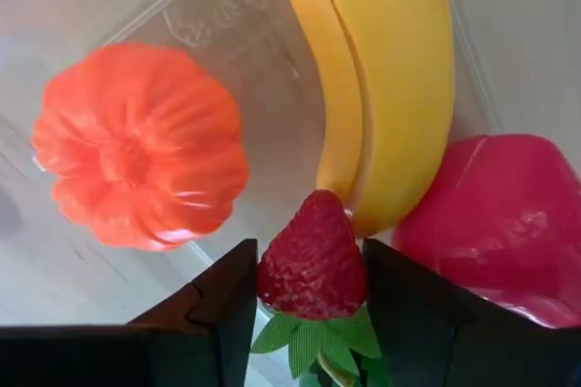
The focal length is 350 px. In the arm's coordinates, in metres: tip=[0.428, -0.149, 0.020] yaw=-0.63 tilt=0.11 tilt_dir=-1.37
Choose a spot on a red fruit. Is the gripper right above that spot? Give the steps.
Red fruit: at (512, 232)
Spot straight below the gripper: (317, 257)
Offset right in the image ~ 0.042 m
Offset up in the image ~ 0.021 m
Image right, in the arm's axes = (cos(yaw), sin(yaw)) = (cos(-0.63), sin(-0.63)) = (0.808, -0.589)
Image up, in the arm's axes = (-sin(yaw), cos(yaw)) = (0.589, 0.808)
Move = offset right * image right + offset up * image up = 0.042 * (0.808, -0.589) + 0.021 * (0.589, 0.808) = (0.046, -0.008) m
Target = tip + move = (0.428, -0.149) + (0.046, -0.008) = (0.474, -0.157) m
Distance to move = sqrt(0.046**2 + (-0.008)**2) = 0.047 m
Lined up (within 0.02 m)? 0.047 >= 0.02, so no
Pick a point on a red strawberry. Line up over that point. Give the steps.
Red strawberry: at (312, 268)
Spot straight below the gripper: (317, 257)
Offset right in the image ~ -0.005 m
Offset up in the image ~ 0.012 m, after correcting for the viewing angle (in raw pixels, the point is below the landing spot)
Image right, in the arm's axes = (cos(yaw), sin(yaw)) = (cos(-0.63), sin(-0.63)) = (0.808, -0.589)
Image up, in the arm's axes = (-sin(yaw), cos(yaw)) = (0.589, 0.808)
Move = offset right * image right + offset up * image up = -0.005 * (0.808, -0.589) + 0.012 * (0.589, 0.808) = (0.003, 0.013) m
Target = tip + move = (0.428, -0.149) + (0.003, 0.013) = (0.431, -0.136) m
Distance to move = sqrt(0.003**2 + 0.013**2) = 0.013 m
Lined up before moving (within 0.02 m)? 0.013 < 0.02, so yes
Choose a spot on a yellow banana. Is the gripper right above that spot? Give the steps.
Yellow banana: at (390, 97)
Spot straight below the gripper: (317, 257)
Offset right in the image ~ 0.011 m
Offset up in the image ~ 0.051 m
Image right, in the arm's axes = (cos(yaw), sin(yaw)) = (cos(-0.63), sin(-0.63)) = (0.808, -0.589)
Image up, in the arm's axes = (-sin(yaw), cos(yaw)) = (0.589, 0.808)
Move = offset right * image right + offset up * image up = 0.011 * (0.808, -0.589) + 0.051 * (0.589, 0.808) = (0.039, 0.035) m
Target = tip + move = (0.428, -0.149) + (0.039, 0.035) = (0.467, -0.114) m
Distance to move = sqrt(0.039**2 + 0.035**2) = 0.052 m
Lined up (within 0.02 m)? 0.052 >= 0.02, so no
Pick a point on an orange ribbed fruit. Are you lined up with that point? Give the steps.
Orange ribbed fruit: at (137, 145)
Spot straight below the gripper: (317, 257)
Offset right in the image ~ -0.044 m
Offset up in the image ~ 0.041 m
Image right, in the arm's axes = (cos(yaw), sin(yaw)) = (cos(-0.63), sin(-0.63)) = (0.808, -0.589)
Image up, in the arm's axes = (-sin(yaw), cos(yaw)) = (0.589, 0.808)
Move = offset right * image right + offset up * image up = -0.044 * (0.808, -0.589) + 0.041 * (0.589, 0.808) = (-0.011, 0.059) m
Target = tip + move = (0.428, -0.149) + (-0.011, 0.059) = (0.417, -0.090) m
Distance to move = sqrt((-0.011)**2 + 0.059**2) = 0.060 m
Lined up (within 0.02 m)? 0.060 >= 0.02, so no
